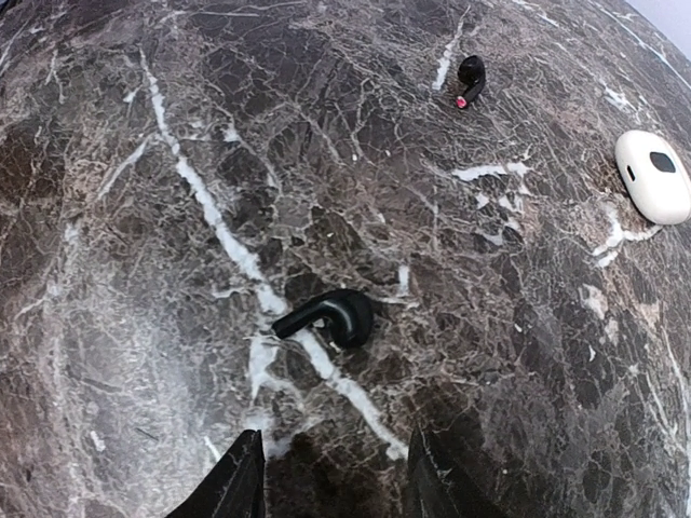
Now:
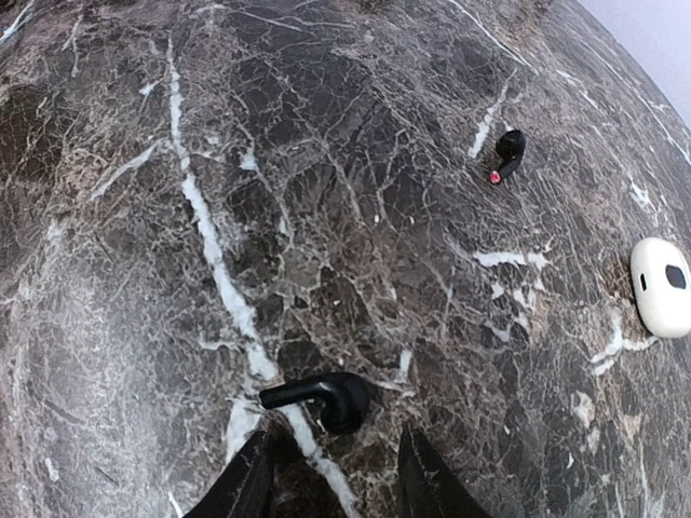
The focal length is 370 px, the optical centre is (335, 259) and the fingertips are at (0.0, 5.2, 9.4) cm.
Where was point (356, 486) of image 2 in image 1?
[378, 400]
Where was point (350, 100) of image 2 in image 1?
[313, 64]
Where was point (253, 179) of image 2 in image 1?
[237, 148]
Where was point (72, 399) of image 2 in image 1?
[108, 371]
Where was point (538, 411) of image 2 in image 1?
[546, 307]
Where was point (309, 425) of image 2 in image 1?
[324, 348]
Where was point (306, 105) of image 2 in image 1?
[274, 77]
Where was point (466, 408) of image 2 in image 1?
[473, 311]
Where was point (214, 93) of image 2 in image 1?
[190, 86]
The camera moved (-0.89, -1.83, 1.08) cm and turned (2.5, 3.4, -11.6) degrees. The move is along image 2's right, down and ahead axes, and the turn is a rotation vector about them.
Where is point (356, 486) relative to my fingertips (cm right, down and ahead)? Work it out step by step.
Match in image 1: (378, 400)
Lens distortion: too large to triangulate
Estimated depth ≈ 9.7 cm
Right of the camera ≈ 0.6 cm
Down from the camera ≈ 6.8 cm
From the fingertips = (right, down, depth) − fingertips = (0.6, 6.8, 9.7) − (0.0, 5.2, 9.4) = (0.6, 1.6, 0.3) cm
If I closed now, would that point be between the fingertips? maybe
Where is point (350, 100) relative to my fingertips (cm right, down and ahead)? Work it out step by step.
Match in image 1: (313, 64)
Lens distortion: large, but it has little effect on this depth
Corrected for the turn = (313, 64) rotated by (-2.5, -3.4, 11.6) degrees = (329, 81)
Disparity in x = 329 − 350 = -21 px
Pixels from centre = 329 − 335 = -6 px
Depth = (focal length × move right − pixels from centre × move ahead) ÷ disparity = (370 × (-0.89) − (-6) × 1.08) ÷ (-21) = (-329.3 − (-6.48)) ÷ (-21) = -322.82 ÷ (-21) = 15.4 cm
Right of the camera ≈ 0.7 cm
Down from the camera ≈ -7.1 cm
From the fingertips = (right, down, depth) − fingertips = (0.7, -7.1, 15.4) − (0.0, 5.2, 9.4) = (0.7, -12.3, 6.0) cm
If I closed now, would that point be between the fingertips? no
